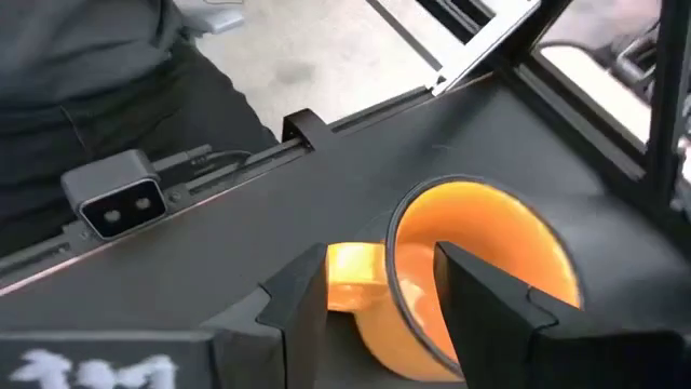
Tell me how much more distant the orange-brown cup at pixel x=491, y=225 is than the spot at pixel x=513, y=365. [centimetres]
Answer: 13.7 cm
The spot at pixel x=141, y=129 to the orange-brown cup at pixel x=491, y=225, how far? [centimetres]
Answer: 52.5 cm
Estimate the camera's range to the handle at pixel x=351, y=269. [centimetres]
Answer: 17.2 cm
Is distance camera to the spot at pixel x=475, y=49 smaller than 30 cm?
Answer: No
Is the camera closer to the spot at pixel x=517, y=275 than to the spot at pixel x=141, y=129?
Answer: Yes
